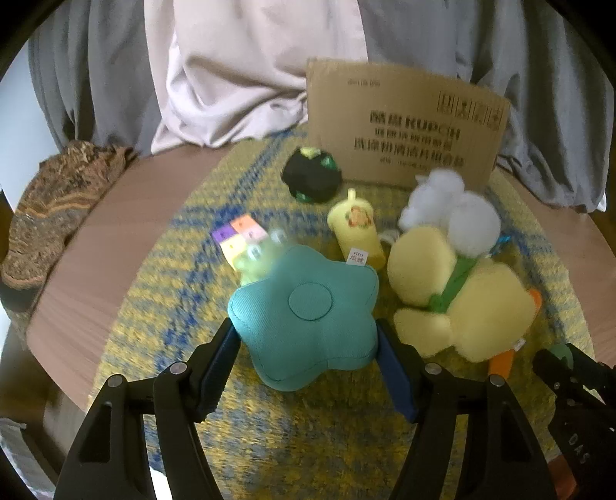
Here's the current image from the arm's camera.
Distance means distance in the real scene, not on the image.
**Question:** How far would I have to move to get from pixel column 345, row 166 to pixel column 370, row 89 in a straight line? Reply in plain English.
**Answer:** roughly 10.1 centimeters

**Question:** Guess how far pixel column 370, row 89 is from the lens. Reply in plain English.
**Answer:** Close to 18.7 centimeters.

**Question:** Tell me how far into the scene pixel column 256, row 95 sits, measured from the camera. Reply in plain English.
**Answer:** It's about 38.7 centimeters away.

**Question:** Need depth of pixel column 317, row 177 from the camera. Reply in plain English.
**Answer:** About 22.3 centimeters.

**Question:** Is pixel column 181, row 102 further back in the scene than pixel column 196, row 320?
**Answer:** yes

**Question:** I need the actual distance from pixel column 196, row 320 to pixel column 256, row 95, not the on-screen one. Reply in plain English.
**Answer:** ~43.7 centimeters

